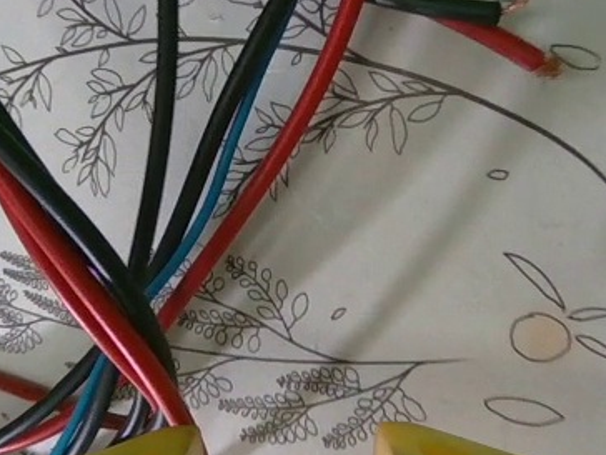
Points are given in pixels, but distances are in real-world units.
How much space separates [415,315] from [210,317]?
37 mm

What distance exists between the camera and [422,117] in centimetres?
10.0

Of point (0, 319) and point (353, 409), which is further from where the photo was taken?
point (0, 319)

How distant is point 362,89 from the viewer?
0.102 meters

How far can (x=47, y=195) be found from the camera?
8.0 centimetres

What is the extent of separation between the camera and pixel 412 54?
0.099 metres

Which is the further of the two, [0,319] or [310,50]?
[0,319]

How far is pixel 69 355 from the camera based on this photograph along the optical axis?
0.422ft

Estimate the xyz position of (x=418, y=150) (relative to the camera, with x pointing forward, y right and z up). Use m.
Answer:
(0.101, 0.018, 0.012)

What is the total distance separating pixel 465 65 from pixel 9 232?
0.303ft

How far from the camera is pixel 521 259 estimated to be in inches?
3.90

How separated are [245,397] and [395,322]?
0.104 feet

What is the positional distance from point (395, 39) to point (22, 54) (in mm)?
71

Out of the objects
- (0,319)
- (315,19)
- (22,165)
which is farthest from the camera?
(0,319)

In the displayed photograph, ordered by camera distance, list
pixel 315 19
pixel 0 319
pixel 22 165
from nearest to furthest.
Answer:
pixel 22 165, pixel 315 19, pixel 0 319

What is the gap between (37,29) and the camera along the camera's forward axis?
0.118 metres

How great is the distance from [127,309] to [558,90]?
68mm

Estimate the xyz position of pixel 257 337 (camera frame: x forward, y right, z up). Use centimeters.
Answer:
(11.5, -0.8, -1.9)

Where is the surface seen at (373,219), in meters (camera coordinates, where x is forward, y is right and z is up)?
(0.105, 0.011, 0.001)

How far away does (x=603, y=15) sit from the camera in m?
0.090

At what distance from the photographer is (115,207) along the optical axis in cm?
11.9

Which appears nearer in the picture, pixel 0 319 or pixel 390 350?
pixel 390 350

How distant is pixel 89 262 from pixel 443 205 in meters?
0.053
